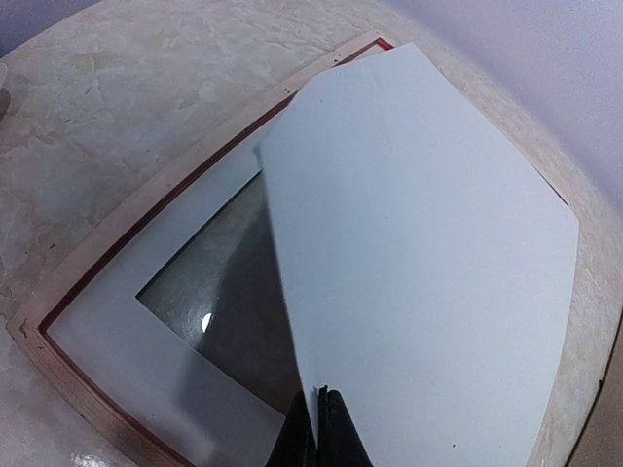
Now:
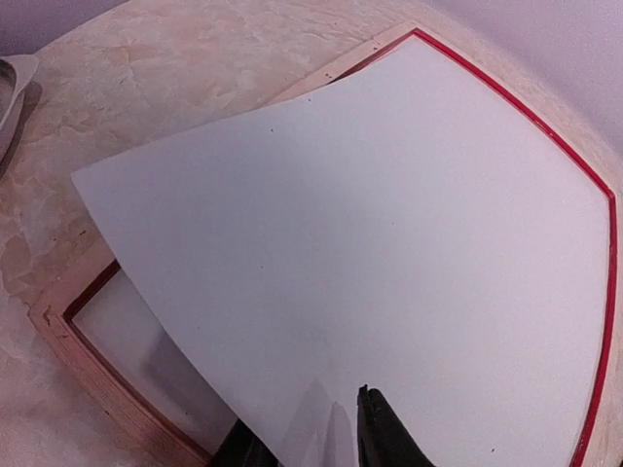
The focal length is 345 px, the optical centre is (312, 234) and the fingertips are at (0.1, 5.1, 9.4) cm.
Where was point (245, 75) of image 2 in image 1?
[207, 87]
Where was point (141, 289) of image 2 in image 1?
[110, 303]
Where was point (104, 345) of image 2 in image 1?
[78, 355]
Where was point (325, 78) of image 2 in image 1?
[284, 93]
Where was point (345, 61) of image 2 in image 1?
[304, 75]
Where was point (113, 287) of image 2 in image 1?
[84, 300]
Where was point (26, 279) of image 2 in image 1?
[2, 292]
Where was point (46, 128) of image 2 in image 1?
[15, 139]
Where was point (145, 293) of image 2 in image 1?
[113, 307]
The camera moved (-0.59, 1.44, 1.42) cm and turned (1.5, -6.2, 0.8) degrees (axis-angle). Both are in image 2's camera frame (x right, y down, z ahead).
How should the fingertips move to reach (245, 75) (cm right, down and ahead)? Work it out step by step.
In image 1: (207, 87)
Lens distortion: large, but it mostly cancels out here
Corrected for the turn = (207, 87) rotated by (-1.5, 6.2, -0.8) degrees = (246, 102)
Disparity in y = 102 − 75 = 27 px
Pixels from centre = 102 − 234 = -132 px
Depth = (focal length × move down − pixels from centre × move ahead) / disparity = (345 × 1.44 − (-132) × 1.42) / 27 = (496.8 − (-187.44)) / 27 = 684.24 / 27 = 25.3 cm
Right of the camera ≈ -5.3 cm
Down from the camera ≈ -12.8 cm
From the fingertips = (right, down, depth) − fingertips = (-5.3, -12.8, 25.3) − (0.1, 5.1, 9.4) = (-5.4, -17.9, 15.9) cm
Is that point where the fingertips would close? no
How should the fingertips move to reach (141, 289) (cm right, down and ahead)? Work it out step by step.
In image 1: (110, 303)
Lens distortion: too large to triangulate
Depth by eye ≈ 14.3 cm
Right of the camera ≈ -7.8 cm
Down from the camera ≈ 2.5 cm
From the fingertips = (right, down, depth) − fingertips = (-7.8, 2.5, 14.3) − (0.1, 5.1, 9.4) = (-7.9, -2.6, 4.9) cm
Is that point where the fingertips would close? no
